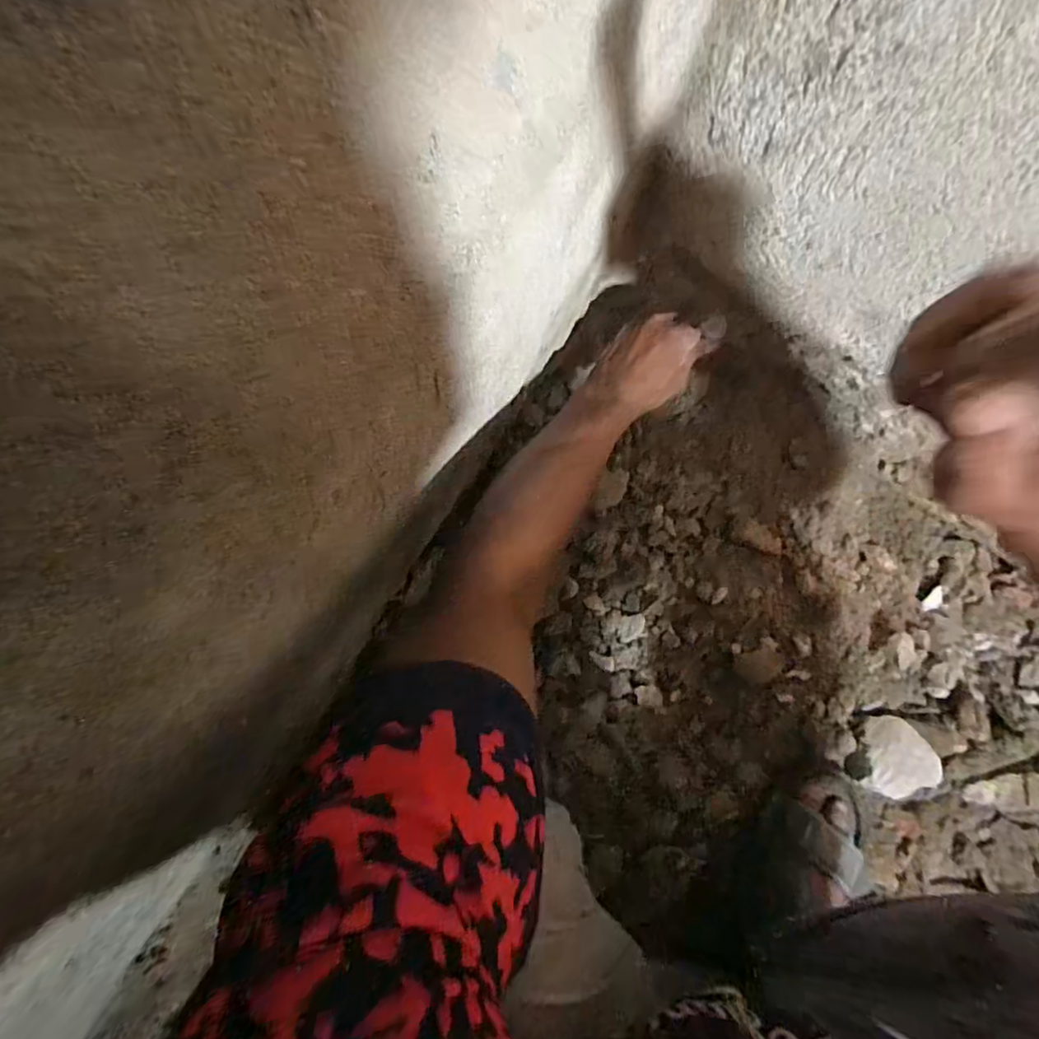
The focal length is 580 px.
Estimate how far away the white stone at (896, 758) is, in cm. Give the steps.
Endpoints: (898, 717), (898, 801)
True size ≈ 8.5 cm
Size in pixels = 801 − 717 = 84 px
Distance from the camera = focal length × true size / size in pixels = 580 × 8.5 / 84 = 58.7 cm
